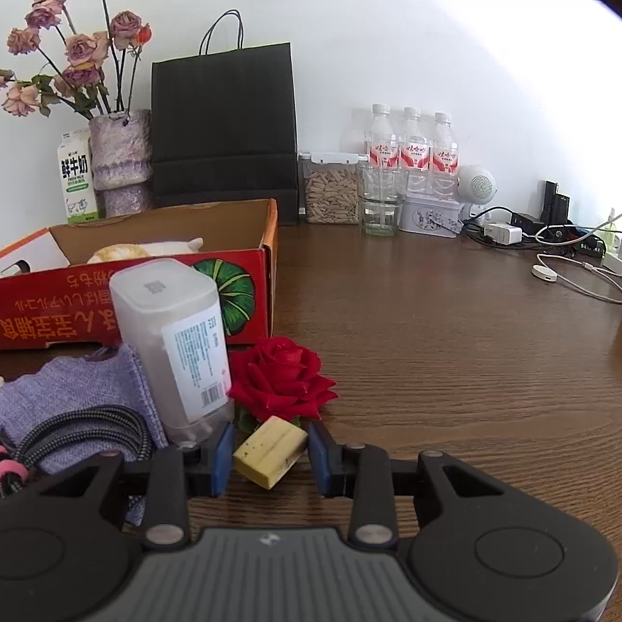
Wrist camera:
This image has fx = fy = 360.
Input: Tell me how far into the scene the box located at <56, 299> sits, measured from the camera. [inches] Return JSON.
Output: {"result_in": 9.3}
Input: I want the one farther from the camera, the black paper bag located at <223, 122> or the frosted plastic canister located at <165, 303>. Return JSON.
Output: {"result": "black paper bag"}
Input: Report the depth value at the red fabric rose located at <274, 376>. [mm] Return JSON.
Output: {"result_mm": 187}
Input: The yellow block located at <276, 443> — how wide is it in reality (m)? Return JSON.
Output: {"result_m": 0.022}
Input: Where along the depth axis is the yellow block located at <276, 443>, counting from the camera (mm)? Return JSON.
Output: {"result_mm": 148}
